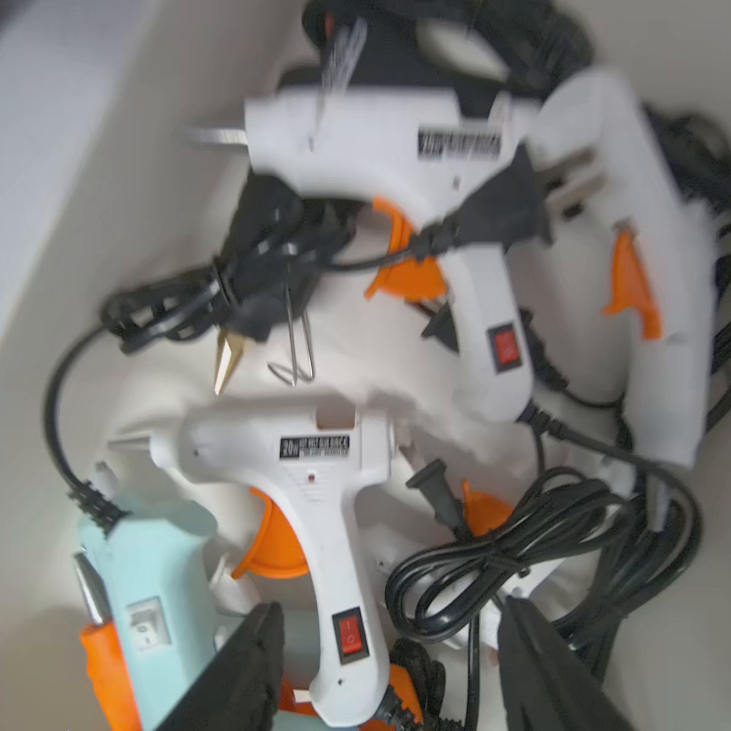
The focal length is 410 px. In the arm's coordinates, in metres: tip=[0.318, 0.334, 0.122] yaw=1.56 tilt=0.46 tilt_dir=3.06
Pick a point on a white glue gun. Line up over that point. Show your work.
White glue gun: pixel (321, 469)
Going straight down, the gripper lands at: (359, 510)
Gap right in the picture ≈ -0.015 m
Gap up in the picture ≈ 0.015 m
Picture right, in the arm's axes = (cos(yaw), sin(yaw)) = (cos(1.56), sin(1.56)) = (0.011, 1.000)
Picture up, in the arm's axes = (-sin(yaw), cos(yaw)) = (-1.000, 0.011)
Move = gap right × picture right + gap up × picture up = -0.015 × (0.011, 1.000) + 0.015 × (-1.000, 0.011) = (-0.015, -0.015) m
New position = tip + move = (0.318, 0.334) + (-0.015, -0.015) = (0.303, 0.319) m
Length of the move = √((-0.015)² + (-0.015)²) = 0.021 m
Lined up already (within 0.02 m)? 0.021 ≥ 0.02, so no
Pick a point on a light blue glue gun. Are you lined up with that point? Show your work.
Light blue glue gun: pixel (144, 569)
Going straight down, the gripper lands at: (359, 510)
Gap right in the picture ≈ -0.076 m
Gap up in the picture ≈ -0.013 m
Picture right, in the arm's axes = (cos(yaw), sin(yaw)) = (cos(1.56), sin(1.56)) = (0.011, 1.000)
Picture up, in the arm's axes = (-sin(yaw), cos(yaw)) = (-1.000, 0.011)
Move = gap right × picture right + gap up × picture up = -0.076 × (0.011, 1.000) + (-0.013) × (-1.000, 0.011) = (0.012, -0.076) m
New position = tip + move = (0.318, 0.334) + (0.012, -0.076) = (0.330, 0.258) m
Length of the move = √(0.012² + (-0.076)²) = 0.077 m
Lined up (within 0.02 m)? 0.077 ≥ 0.02, so no
